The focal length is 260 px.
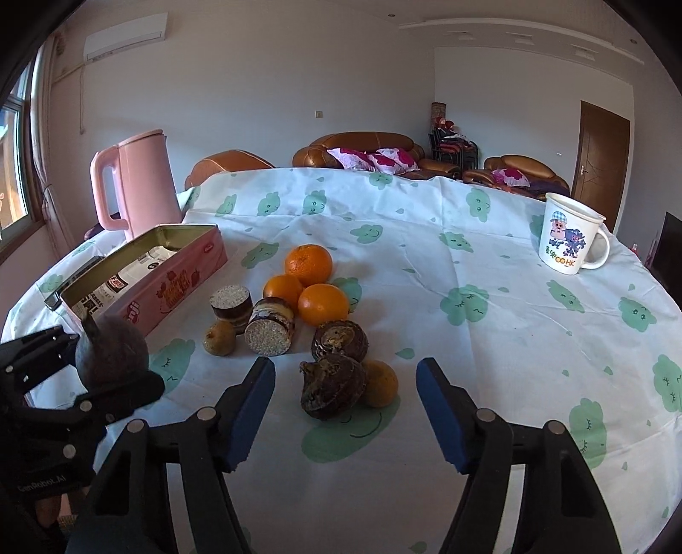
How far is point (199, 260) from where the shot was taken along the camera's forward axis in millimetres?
259

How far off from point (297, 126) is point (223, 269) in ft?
9.25

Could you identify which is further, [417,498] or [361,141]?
[361,141]

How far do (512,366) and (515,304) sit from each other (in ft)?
0.28

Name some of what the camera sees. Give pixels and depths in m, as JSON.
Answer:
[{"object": "dark bulb", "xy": [332, 386], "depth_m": 0.127}]

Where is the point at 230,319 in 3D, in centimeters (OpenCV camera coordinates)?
(-8.8, 2.0, 18.9)

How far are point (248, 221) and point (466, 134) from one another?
451.5cm

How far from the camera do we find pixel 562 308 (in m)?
0.21

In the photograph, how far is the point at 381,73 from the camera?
8.736ft

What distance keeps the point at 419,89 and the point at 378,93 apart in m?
1.03

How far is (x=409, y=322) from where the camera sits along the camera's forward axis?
0.683ft

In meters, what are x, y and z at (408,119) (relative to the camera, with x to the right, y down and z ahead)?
(1.004, -2.708, 3.328)

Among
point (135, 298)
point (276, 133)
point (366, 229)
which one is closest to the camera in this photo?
point (135, 298)

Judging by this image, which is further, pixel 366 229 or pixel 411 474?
pixel 366 229

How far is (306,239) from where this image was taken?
0.34m

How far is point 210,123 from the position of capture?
1.83 metres

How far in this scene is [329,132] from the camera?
2.70 m

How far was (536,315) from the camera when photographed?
208mm
